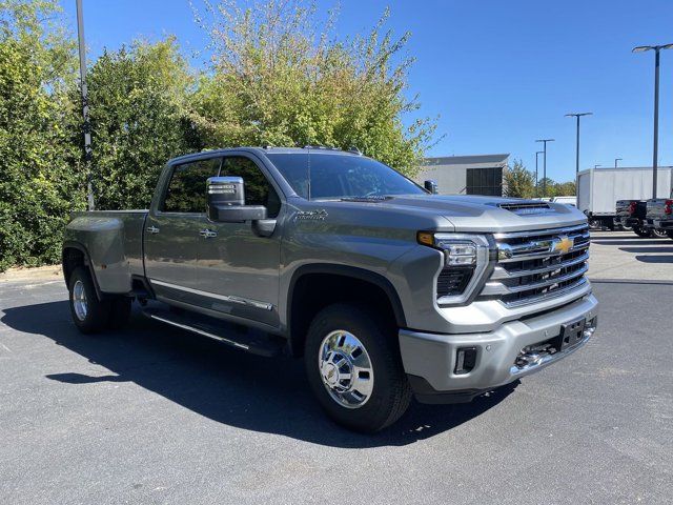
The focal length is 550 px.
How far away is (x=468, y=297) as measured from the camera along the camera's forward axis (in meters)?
3.12

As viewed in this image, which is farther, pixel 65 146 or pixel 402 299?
pixel 65 146

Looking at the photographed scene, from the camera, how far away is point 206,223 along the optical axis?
4.80m

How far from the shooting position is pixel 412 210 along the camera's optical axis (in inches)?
131

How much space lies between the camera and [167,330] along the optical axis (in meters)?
6.90

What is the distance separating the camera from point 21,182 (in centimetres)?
1195

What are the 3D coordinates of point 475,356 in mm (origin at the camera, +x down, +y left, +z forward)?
(582, -783, 3064)

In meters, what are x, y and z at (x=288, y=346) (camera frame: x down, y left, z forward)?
(0.72, 0.36, 4.14)

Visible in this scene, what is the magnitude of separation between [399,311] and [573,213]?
1.70 meters

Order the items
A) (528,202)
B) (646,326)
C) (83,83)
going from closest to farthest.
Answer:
(528,202) < (646,326) < (83,83)

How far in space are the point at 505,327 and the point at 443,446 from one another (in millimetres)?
906

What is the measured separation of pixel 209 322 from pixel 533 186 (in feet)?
175

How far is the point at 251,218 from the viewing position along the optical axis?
3943mm

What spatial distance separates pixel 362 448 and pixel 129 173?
1227 centimetres

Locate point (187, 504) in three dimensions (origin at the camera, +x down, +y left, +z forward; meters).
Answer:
(1.31, 0.77, 2.84)

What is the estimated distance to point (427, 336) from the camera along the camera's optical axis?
3.10m

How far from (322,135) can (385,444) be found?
10.7 m

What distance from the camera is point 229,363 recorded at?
5414mm

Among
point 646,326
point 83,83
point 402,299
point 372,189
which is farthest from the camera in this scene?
point 83,83

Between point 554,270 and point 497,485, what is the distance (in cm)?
143

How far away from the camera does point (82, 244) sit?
6434 millimetres

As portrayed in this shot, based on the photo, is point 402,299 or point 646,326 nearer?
point 402,299

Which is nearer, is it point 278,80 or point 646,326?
point 646,326
